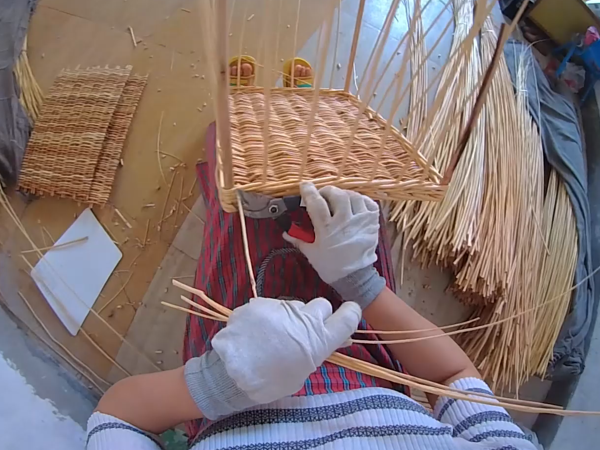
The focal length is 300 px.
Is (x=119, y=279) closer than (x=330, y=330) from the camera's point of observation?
No

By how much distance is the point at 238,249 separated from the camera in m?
0.488

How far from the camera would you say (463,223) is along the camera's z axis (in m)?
0.864

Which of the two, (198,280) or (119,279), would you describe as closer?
(198,280)

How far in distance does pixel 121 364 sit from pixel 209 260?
615 millimetres

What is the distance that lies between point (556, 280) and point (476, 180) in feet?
1.893

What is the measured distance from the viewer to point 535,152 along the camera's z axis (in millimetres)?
1018

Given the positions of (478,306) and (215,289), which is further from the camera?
(478,306)

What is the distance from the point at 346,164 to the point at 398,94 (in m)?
0.717

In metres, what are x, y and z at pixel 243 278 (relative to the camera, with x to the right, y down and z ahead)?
(-0.090, 0.086, 0.473)

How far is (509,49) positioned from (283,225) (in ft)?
5.741

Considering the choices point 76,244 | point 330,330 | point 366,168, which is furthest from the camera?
point 76,244

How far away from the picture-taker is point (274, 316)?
24.7 centimetres

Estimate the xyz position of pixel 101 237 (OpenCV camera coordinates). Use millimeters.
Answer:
(-616, 51, 800)

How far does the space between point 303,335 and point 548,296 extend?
47.63 inches

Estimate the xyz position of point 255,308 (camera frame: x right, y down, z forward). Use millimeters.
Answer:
(-39, 74, 260)

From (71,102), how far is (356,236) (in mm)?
1086

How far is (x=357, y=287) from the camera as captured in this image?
0.392 metres

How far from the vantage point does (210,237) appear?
0.511 meters

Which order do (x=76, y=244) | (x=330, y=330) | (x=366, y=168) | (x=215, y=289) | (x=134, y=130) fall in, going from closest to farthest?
(x=330, y=330), (x=215, y=289), (x=366, y=168), (x=76, y=244), (x=134, y=130)

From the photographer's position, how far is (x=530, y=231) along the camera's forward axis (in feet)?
3.001

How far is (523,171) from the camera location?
3.159 ft

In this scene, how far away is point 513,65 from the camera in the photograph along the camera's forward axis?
1164mm
